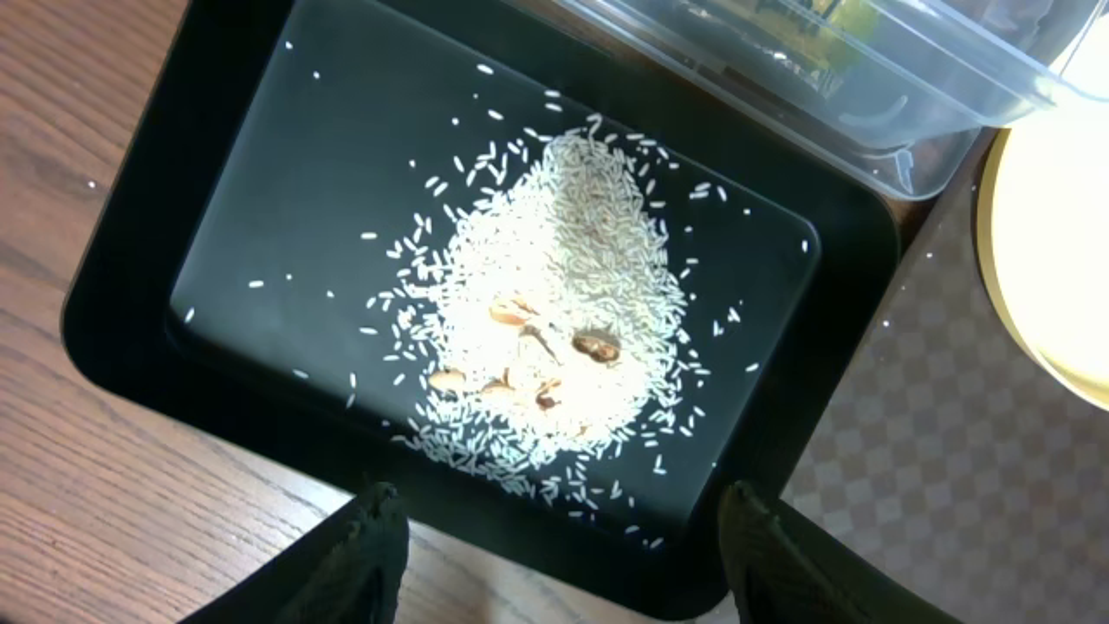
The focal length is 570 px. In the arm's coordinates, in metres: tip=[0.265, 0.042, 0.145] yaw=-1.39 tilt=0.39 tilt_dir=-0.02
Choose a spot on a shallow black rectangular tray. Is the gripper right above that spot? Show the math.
Shallow black rectangular tray: at (151, 361)
Where the gripper would land: (528, 364)
Error right in the picture ≈ -0.153 m
Error up in the picture ≈ 0.003 m
Picture right, in the arm's axes = (cos(yaw), sin(yaw)) = (cos(-1.39), sin(-1.39)) = (0.180, -0.984)
Picture up, in the arm's axes = (-sin(yaw), cos(yaw)) = (0.984, 0.180)
Move = error right × picture right + error up × picture up = -0.153 × (0.180, -0.984) + 0.003 × (0.984, 0.180) = (-0.025, 0.151) m
New position = tip + move = (0.265, 0.042) + (-0.025, 0.151) = (0.240, 0.193) m
Distance to move = √((-0.025)² + 0.151²) = 0.153 m
Lined up (within 0.02 m)? 0.153 ≥ 0.02, so no
